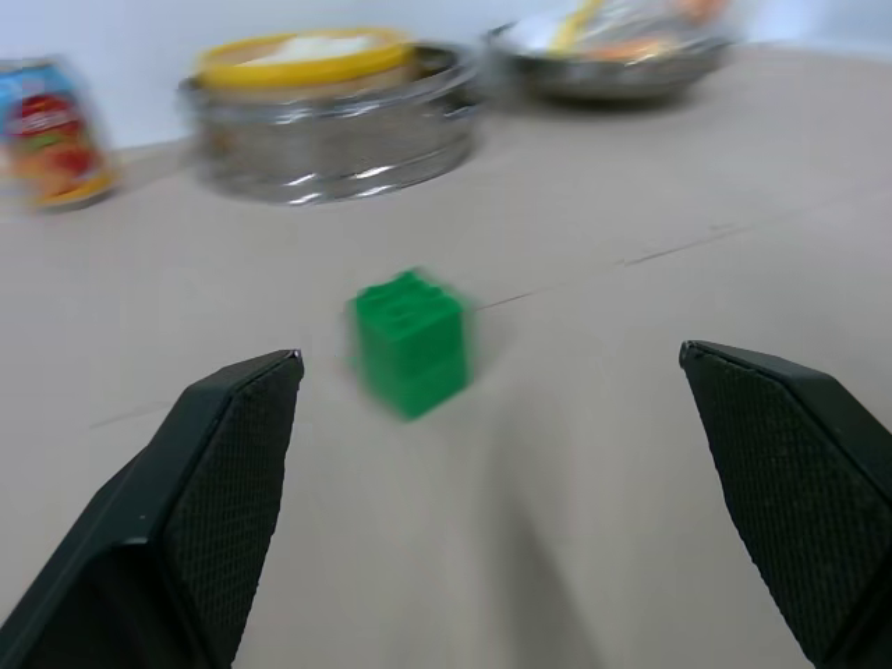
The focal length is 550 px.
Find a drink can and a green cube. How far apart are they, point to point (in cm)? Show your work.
Drink can: at (60, 163), depth ≈ 36.5 cm
Green cube: at (407, 319), depth ≈ 18.6 cm
Offset across the image ≈ 27.0 cm
Depth offset = 36.5 − 18.6 = 17.9 cm
Distance = √(offset across the image² + depth offset²) = √(27.0² + 17.9²) = 32.4 cm
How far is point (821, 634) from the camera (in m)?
0.065
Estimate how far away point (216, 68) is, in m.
0.373
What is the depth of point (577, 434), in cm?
19.1
